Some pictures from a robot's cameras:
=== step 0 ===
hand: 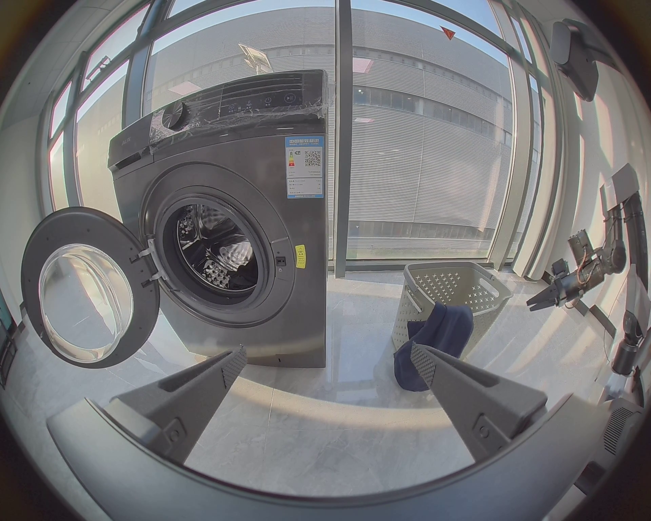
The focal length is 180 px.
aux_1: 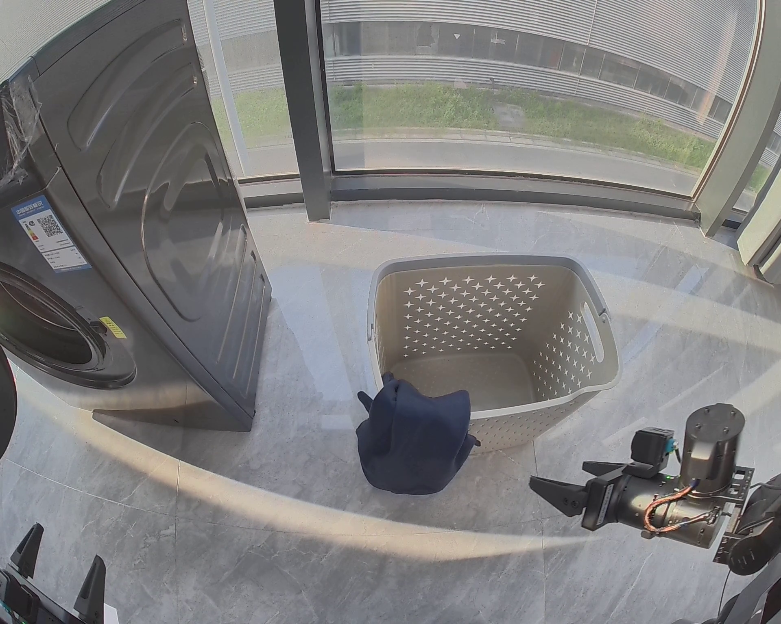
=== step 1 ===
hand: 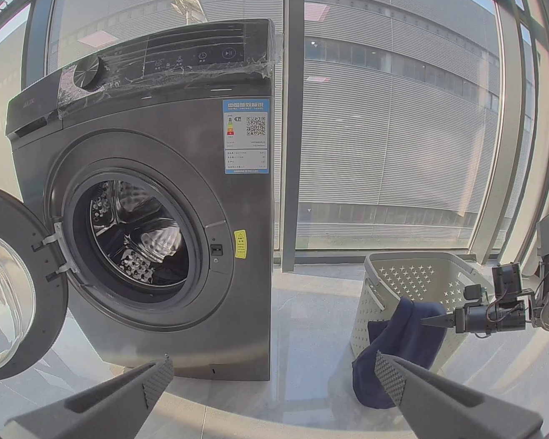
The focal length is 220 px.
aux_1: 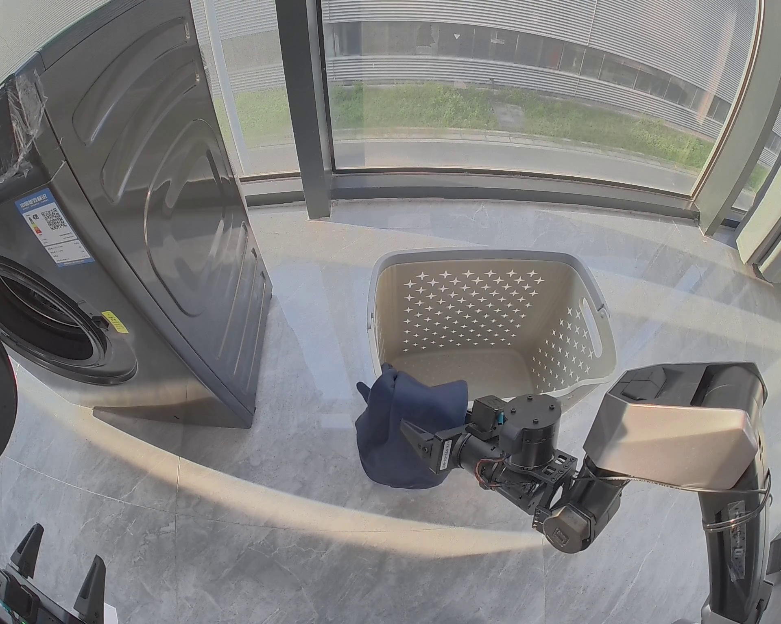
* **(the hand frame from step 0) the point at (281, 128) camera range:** 25.1 cm
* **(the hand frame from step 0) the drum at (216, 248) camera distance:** 69.2 cm
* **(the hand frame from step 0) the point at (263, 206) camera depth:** 32.4 cm
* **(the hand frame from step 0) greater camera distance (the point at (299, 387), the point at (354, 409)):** the point at (299, 387)
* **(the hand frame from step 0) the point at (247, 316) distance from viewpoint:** 46.8 cm
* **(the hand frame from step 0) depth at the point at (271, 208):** 32.5 cm
